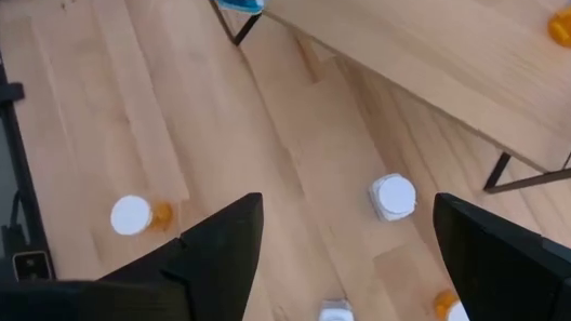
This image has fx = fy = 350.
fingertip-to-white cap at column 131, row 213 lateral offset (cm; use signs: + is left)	+22
